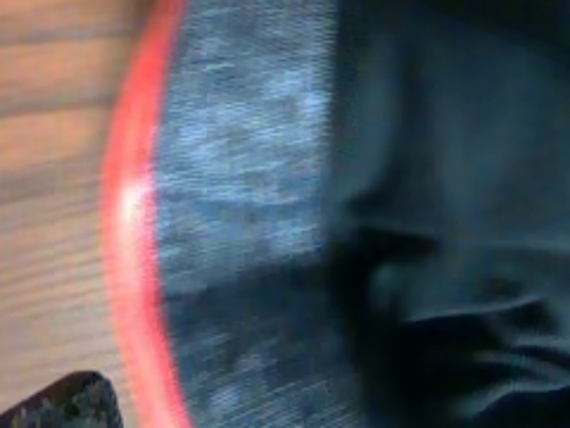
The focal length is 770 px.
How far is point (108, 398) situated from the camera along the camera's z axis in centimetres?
10.3

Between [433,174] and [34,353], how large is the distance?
0.351ft

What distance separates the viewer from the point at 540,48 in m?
0.17

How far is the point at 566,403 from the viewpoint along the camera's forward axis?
19.9 centimetres

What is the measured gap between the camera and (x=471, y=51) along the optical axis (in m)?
0.17

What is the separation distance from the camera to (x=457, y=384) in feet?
0.63

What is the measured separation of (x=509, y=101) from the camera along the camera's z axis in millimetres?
170

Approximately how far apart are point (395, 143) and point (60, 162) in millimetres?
77

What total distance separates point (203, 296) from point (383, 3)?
7.8 centimetres

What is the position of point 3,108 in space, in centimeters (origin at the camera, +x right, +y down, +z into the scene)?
(-6.1, -2.4, 18.5)

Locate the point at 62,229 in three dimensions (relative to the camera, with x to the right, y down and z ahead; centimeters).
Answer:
(-5.0, 0.3, 19.5)

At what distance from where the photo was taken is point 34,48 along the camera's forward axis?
0.18 m

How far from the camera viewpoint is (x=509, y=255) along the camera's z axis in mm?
180

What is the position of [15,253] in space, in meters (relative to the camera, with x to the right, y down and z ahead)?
(-0.061, 0.008, 0.197)

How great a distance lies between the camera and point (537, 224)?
0.17 meters

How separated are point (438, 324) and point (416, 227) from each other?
0.086ft

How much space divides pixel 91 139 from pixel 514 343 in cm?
11.2
